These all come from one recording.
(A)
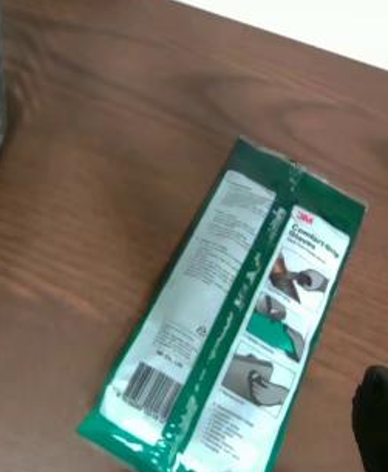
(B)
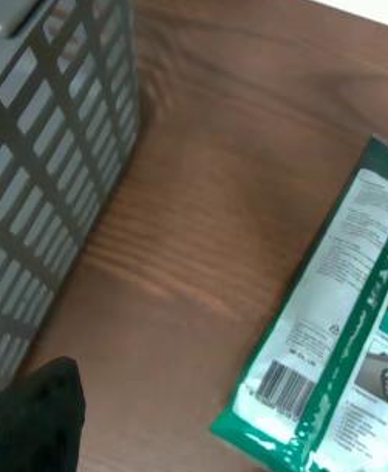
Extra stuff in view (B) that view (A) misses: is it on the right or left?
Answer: left
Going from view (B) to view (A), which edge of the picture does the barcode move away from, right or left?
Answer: right
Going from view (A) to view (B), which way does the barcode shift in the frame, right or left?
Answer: right
